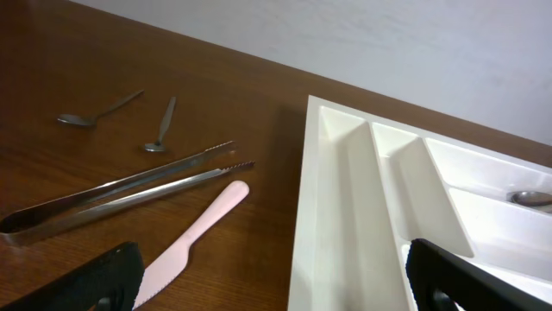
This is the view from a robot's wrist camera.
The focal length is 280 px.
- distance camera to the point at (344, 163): 39.1 cm.
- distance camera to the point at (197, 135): 35.7 cm.
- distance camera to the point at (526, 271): 32.3 cm.
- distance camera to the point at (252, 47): 58.1 cm.
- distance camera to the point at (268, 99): 46.9 cm.
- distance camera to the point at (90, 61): 42.0 cm.
